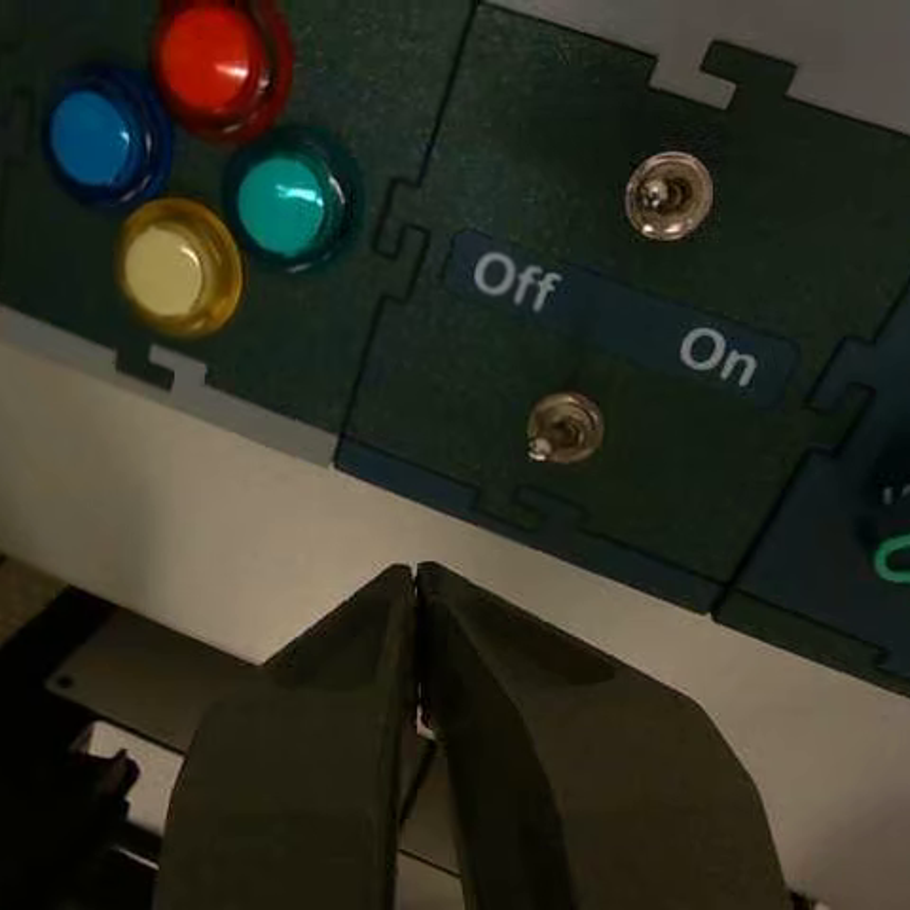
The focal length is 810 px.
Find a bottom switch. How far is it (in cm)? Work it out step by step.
Pixel: (564, 425)
Edge pixels: (527, 428), (603, 428)
Apparent size = 603 - 527 = 76 px
Actual size: about 1.7 cm
Distance = focal length * actual size / apparent size = 810 * 1.7 / 76 = 18.1 cm
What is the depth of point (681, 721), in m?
0.078
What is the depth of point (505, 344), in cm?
18.4
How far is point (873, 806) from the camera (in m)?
0.293
